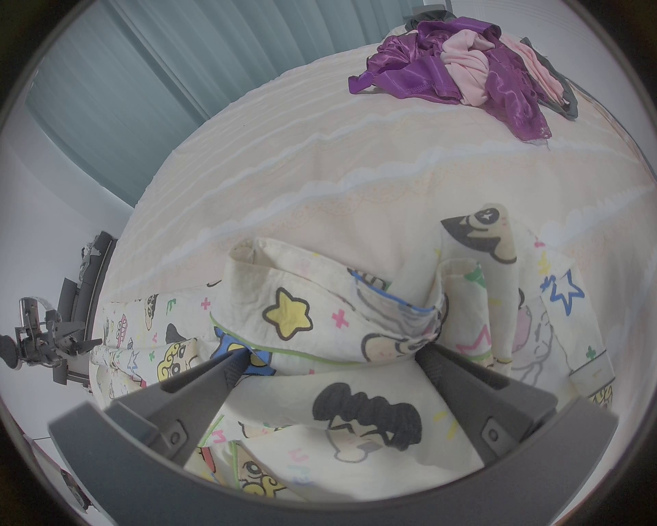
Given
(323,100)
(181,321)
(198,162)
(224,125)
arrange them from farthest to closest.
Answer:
(224,125) → (198,162) → (323,100) → (181,321)

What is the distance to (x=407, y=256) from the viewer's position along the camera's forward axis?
0.083 metres

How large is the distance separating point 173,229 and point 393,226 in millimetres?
277

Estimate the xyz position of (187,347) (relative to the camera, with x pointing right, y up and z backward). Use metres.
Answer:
(-0.091, -0.054, -0.090)

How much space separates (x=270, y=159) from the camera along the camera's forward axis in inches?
6.60

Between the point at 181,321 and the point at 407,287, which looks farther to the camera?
the point at 181,321

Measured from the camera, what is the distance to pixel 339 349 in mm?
65

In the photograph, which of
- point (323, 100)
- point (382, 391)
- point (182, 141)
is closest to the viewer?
point (382, 391)

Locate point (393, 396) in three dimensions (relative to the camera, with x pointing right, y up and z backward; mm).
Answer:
(27, -54, -59)

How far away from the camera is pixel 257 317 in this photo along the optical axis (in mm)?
74

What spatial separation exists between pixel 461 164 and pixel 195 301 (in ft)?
0.695

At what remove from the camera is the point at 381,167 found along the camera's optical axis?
111mm

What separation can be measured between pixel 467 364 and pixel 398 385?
0.029 meters

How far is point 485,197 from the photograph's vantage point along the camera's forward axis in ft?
0.256

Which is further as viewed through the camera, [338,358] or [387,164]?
[387,164]

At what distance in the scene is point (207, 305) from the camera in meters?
0.109

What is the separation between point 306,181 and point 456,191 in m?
0.104

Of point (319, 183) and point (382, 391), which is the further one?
point (319, 183)

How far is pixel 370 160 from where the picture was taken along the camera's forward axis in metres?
0.117

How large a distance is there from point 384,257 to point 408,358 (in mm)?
49

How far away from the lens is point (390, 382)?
6.2 centimetres

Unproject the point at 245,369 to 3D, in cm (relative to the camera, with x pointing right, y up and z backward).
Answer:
(-4.2, -5.4, -7.8)

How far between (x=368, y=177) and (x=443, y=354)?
10.9 centimetres
